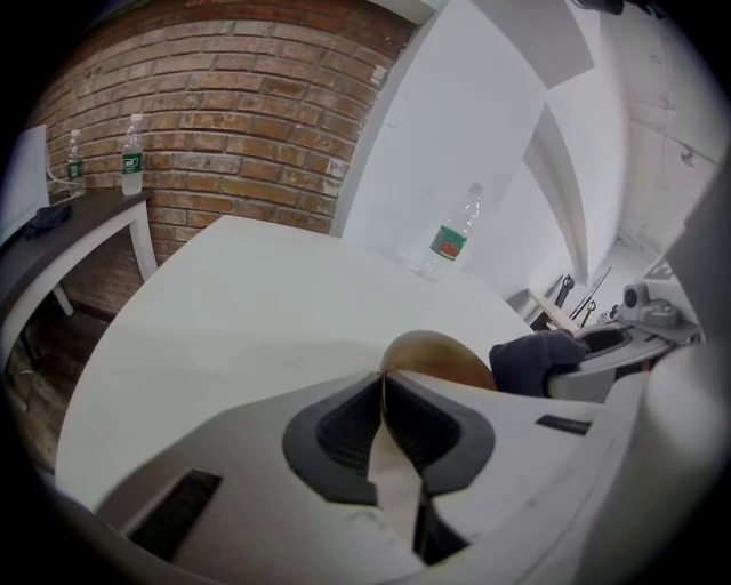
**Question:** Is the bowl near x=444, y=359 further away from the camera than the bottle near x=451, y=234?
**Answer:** no

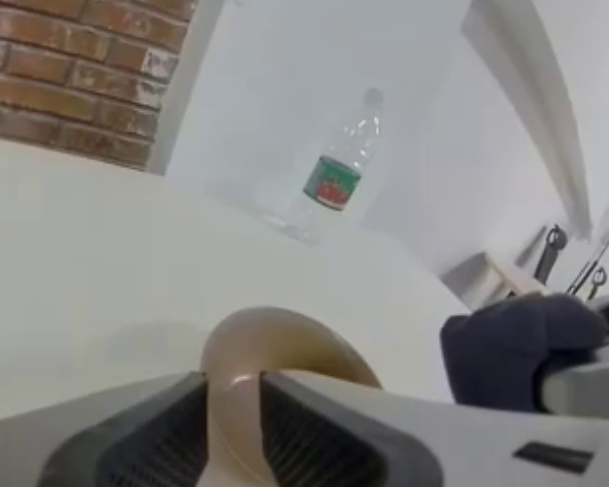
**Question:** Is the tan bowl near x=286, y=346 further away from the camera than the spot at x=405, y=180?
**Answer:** no

